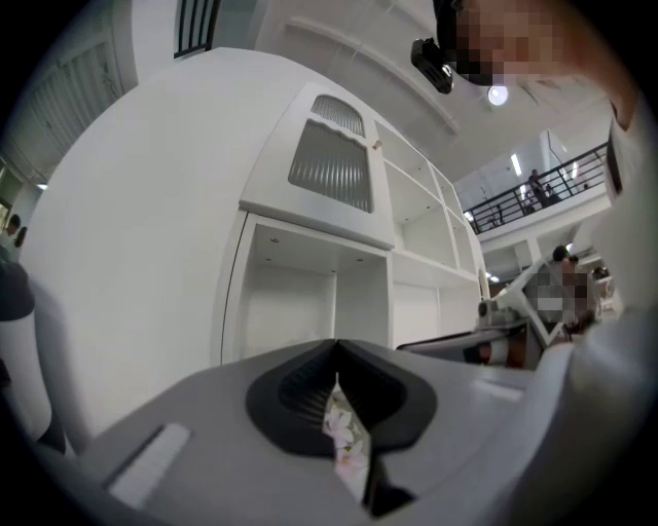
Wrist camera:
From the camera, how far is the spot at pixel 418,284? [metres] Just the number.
0.678
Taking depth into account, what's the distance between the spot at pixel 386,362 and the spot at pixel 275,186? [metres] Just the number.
0.256
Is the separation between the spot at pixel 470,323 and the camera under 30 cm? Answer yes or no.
no
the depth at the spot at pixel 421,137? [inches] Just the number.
139.2
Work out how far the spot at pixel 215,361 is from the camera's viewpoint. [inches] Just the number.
5.6
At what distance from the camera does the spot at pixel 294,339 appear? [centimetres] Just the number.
41.2
